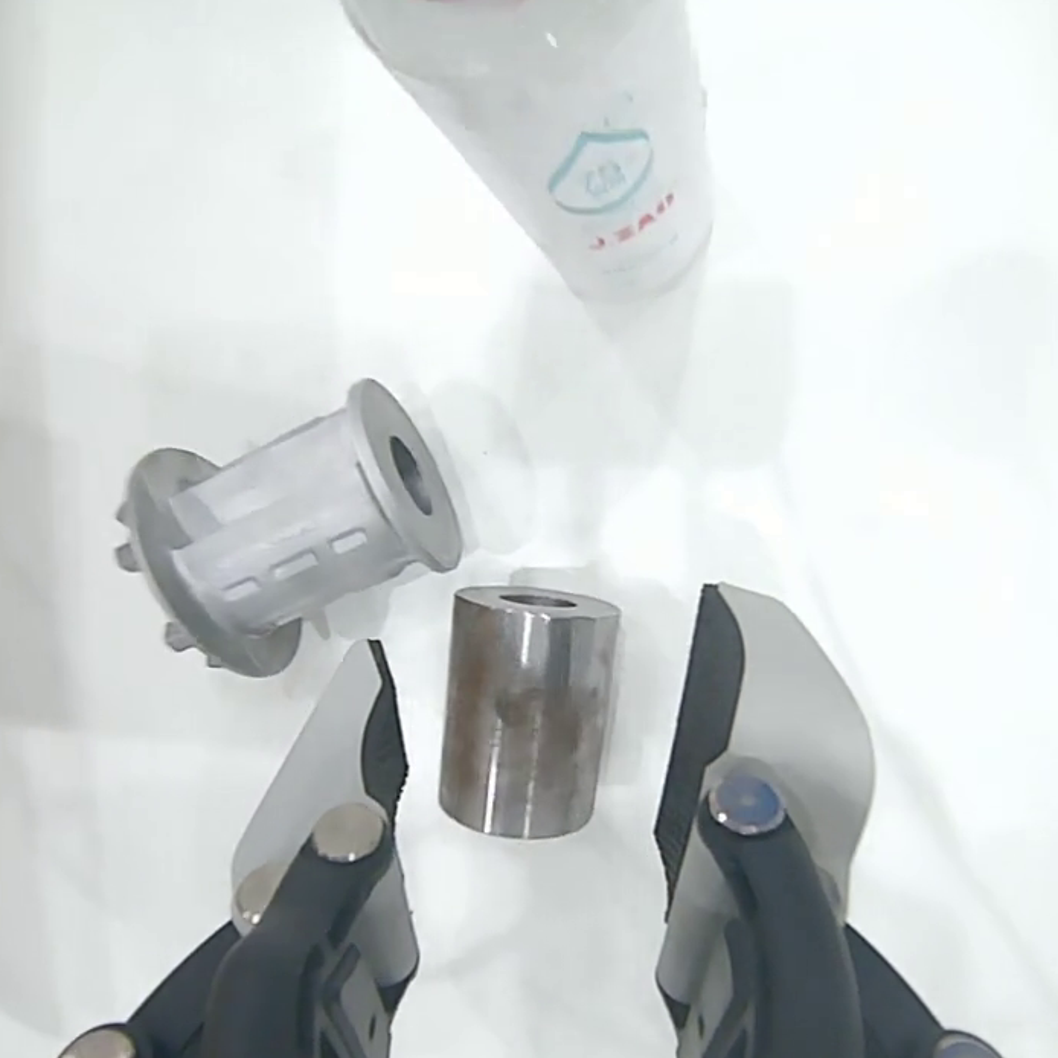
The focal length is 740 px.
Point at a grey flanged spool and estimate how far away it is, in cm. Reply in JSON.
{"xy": [282, 540], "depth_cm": 15.7}
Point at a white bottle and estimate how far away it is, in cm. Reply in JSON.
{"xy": [541, 52], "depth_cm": 7.9}
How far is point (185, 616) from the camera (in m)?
0.16
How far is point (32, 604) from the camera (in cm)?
23.5
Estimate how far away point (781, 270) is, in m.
0.16
